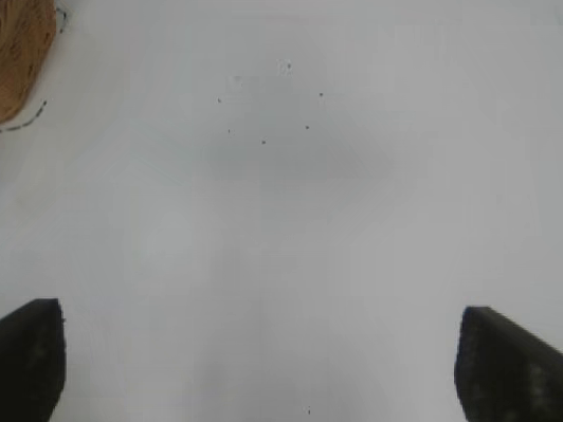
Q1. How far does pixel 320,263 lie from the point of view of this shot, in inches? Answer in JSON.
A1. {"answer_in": 14}

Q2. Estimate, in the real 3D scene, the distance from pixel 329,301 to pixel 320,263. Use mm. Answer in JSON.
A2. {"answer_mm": 27}

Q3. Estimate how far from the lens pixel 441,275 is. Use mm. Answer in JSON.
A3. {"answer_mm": 361}

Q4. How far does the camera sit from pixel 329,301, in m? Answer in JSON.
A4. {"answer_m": 0.35}

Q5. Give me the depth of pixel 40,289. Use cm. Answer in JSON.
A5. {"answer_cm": 36}

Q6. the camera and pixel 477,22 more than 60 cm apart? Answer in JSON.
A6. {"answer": false}

